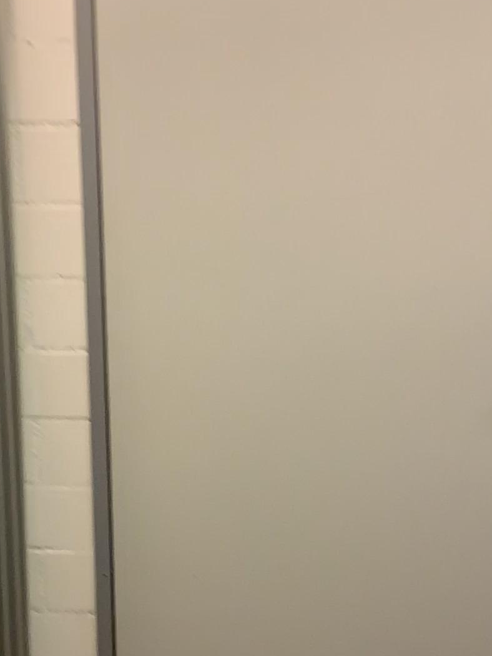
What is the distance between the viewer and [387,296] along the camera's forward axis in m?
1.95

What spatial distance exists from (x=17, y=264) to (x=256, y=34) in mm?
626

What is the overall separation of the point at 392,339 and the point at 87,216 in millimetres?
639

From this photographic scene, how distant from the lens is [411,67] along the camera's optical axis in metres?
1.86

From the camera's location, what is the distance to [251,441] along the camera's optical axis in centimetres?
203

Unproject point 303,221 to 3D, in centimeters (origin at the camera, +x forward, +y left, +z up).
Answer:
(193, -11, 20)

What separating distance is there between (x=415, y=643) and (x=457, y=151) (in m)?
1.02

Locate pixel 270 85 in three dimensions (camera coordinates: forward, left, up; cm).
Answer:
(187, -4, 44)

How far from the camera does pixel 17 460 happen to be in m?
1.95

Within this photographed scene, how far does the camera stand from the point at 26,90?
189 centimetres

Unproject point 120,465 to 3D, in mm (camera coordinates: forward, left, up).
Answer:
(2052, 260, -284)

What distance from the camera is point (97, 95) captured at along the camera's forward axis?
189 cm

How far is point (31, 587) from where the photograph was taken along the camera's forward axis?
2137 millimetres

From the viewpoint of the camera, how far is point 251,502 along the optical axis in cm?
206

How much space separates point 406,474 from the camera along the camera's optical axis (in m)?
2.03
